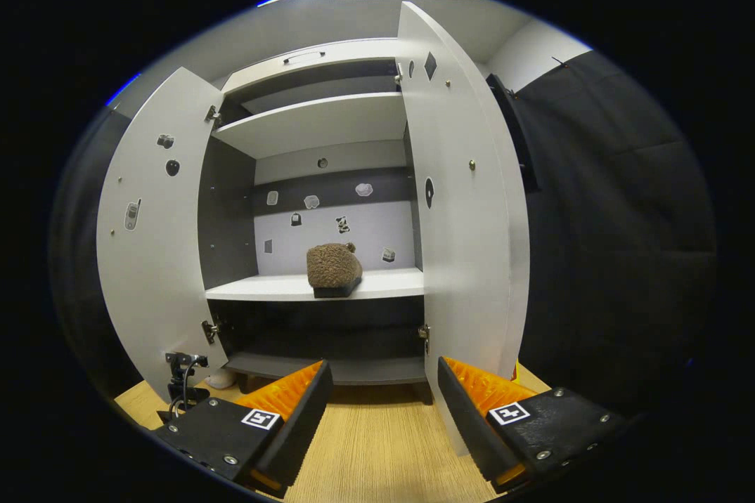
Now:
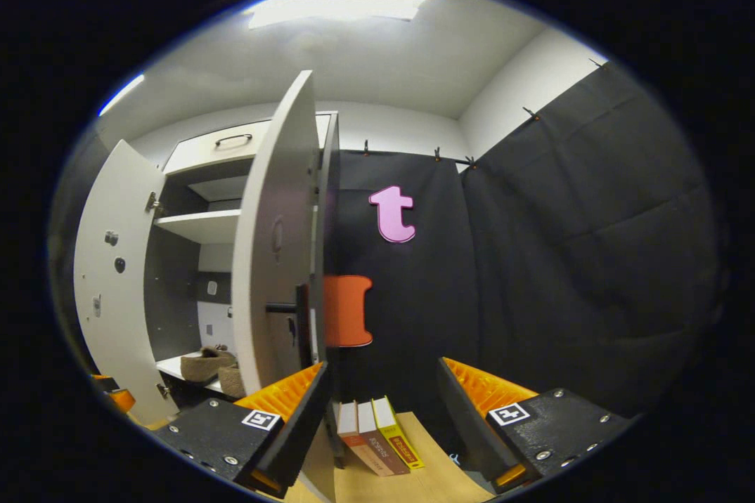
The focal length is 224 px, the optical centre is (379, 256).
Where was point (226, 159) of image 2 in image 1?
[297, 68]
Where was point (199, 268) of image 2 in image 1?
[255, 182]
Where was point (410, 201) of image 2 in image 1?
hidden
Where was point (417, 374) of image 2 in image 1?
hidden
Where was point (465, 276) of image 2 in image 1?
[525, 186]
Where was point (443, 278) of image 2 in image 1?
hidden
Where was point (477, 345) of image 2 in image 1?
[540, 255]
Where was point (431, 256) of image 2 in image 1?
hidden
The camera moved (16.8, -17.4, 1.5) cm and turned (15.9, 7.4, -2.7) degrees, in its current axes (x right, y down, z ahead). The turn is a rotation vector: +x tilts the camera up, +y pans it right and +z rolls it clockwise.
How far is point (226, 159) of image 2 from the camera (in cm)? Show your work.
In image 1: (297, 68)
Lens distortion: too large to triangulate
Depth by eye ≈ 41.4 cm
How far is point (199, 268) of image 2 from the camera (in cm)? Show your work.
In image 1: (255, 182)
Lens distortion: too large to triangulate
Depth by eye ≈ 60.5 cm
